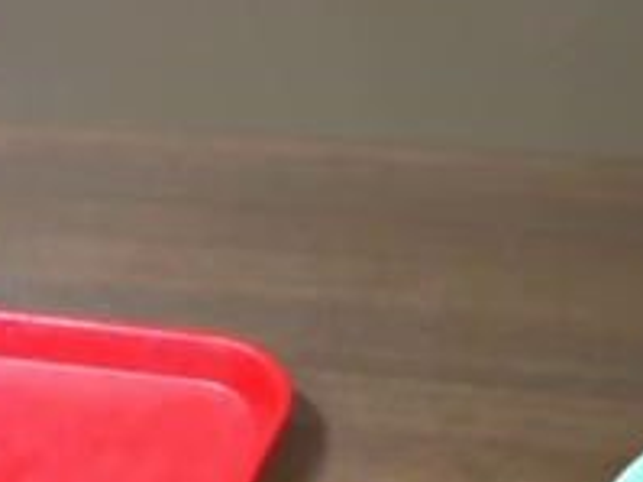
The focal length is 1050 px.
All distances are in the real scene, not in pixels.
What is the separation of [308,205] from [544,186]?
0.428ft

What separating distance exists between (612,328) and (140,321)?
0.206 m

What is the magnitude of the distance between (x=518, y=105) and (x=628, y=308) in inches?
7.31

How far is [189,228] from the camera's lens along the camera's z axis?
1.826 ft

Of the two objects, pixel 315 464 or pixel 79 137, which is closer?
pixel 315 464

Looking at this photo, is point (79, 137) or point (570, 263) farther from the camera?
point (79, 137)

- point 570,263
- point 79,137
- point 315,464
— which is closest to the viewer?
point 315,464

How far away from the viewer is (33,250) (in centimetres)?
54.5

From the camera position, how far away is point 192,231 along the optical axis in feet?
1.813

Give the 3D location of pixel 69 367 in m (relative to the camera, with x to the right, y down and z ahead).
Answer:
(-0.098, 0.050, 0.450)

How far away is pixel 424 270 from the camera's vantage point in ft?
1.656

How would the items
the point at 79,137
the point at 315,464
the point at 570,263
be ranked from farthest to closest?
1. the point at 79,137
2. the point at 570,263
3. the point at 315,464

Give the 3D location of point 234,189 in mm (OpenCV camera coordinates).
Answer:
(-45, -29, 592)

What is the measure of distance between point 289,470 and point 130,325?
125 mm

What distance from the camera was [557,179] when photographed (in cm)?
58.4

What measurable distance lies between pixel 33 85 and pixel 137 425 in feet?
1.099

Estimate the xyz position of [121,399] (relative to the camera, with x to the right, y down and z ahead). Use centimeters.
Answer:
(-7.4, 6.0, 42.8)

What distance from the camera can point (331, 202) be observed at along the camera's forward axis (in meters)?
0.574

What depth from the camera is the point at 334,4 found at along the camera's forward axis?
60.8 centimetres

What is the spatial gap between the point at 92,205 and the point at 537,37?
0.260m

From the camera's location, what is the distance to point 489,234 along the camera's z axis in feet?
1.740

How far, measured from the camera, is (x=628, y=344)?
0.438 metres
